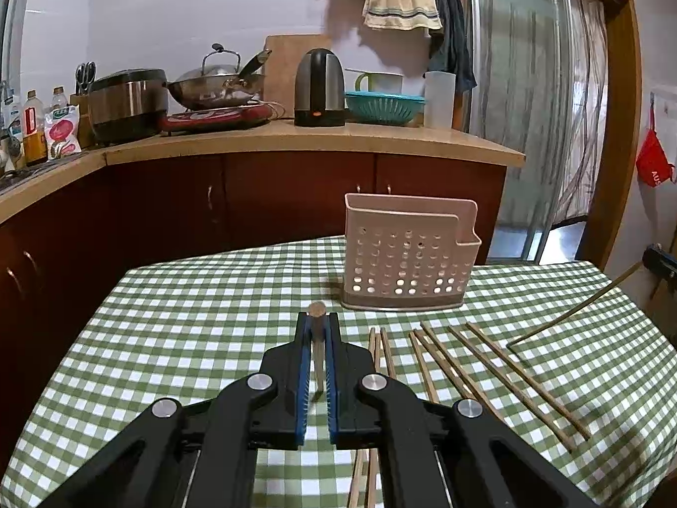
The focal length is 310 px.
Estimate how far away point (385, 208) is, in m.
0.404
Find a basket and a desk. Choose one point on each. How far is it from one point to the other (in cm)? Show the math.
Basket: pixel (410, 256), depth ≈ 36.9 cm
Desk: pixel (200, 324), depth ≈ 37.7 cm
Difference across the image ≈ 28.7 cm
Depth difference = 37.7 − 36.9 = 0.8 cm
Straight-line distance = √(difference across the image² + depth difference²) = √(28.7² + 0.8²) = 28.7 cm
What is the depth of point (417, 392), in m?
0.285
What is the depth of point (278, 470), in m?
0.209
